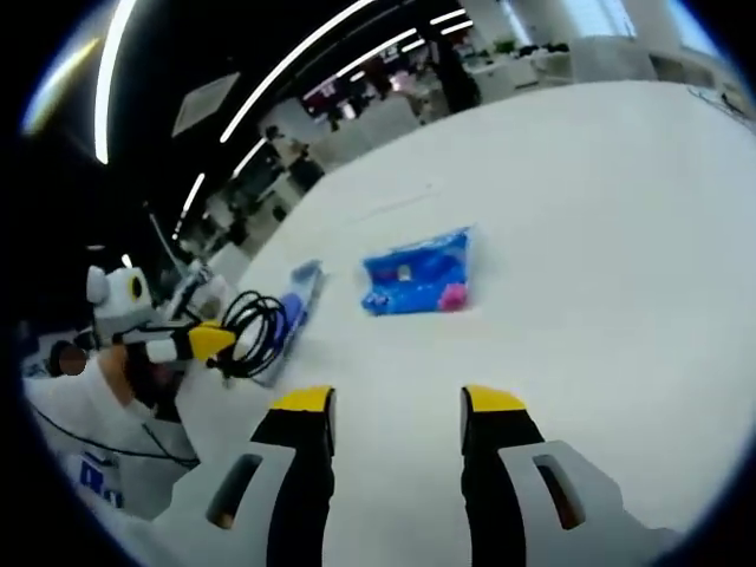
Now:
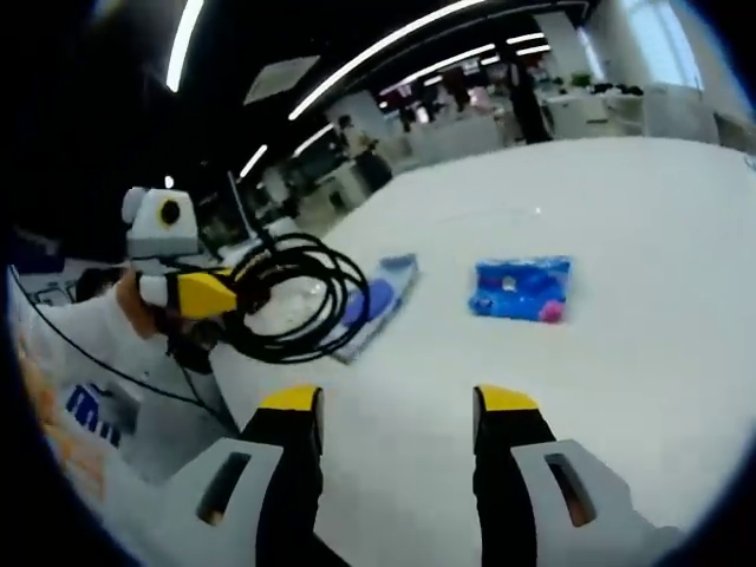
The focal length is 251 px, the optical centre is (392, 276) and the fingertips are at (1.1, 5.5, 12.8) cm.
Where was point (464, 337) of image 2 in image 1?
[370, 340]
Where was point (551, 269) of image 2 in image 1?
[446, 247]
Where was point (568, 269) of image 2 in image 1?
[466, 243]
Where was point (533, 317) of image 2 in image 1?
[432, 307]
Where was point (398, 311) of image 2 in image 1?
[305, 325]
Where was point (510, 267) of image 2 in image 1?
[403, 254]
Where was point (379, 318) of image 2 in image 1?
[289, 335]
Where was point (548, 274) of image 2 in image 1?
[444, 254]
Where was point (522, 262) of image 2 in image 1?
[418, 246]
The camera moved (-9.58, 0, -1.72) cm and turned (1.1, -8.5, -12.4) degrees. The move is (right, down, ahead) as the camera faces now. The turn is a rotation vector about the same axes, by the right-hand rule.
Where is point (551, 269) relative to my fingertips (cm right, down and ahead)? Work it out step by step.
Match in image 1: (446, 247)
Lens distortion: too large to triangulate
Depth ≈ 26.1 cm
Right of the camera ≈ 19.2 cm
Down from the camera ≈ -0.8 cm
From the fingertips = (right, down, depth) - fingertips = (19.2, -0.8, 26.1) - (1.1, 5.5, 12.8) = (18.1, -6.3, 13.3) cm
Would closing now pinch that exact spot? no
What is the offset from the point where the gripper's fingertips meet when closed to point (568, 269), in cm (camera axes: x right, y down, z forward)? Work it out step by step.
Match in image 1: (466, 243)
Lens distortion: too large to triangulate
Depth ≈ 24.0 cm
Right of the camera ≈ 20.5 cm
Down from the camera ≈ -0.7 cm
From the fingertips = (right, down, depth) - fingertips = (20.5, -0.7, 24.0) - (1.1, 5.5, 12.8) = (19.4, -6.2, 11.2) cm
Would closing now pinch that exact spot? no
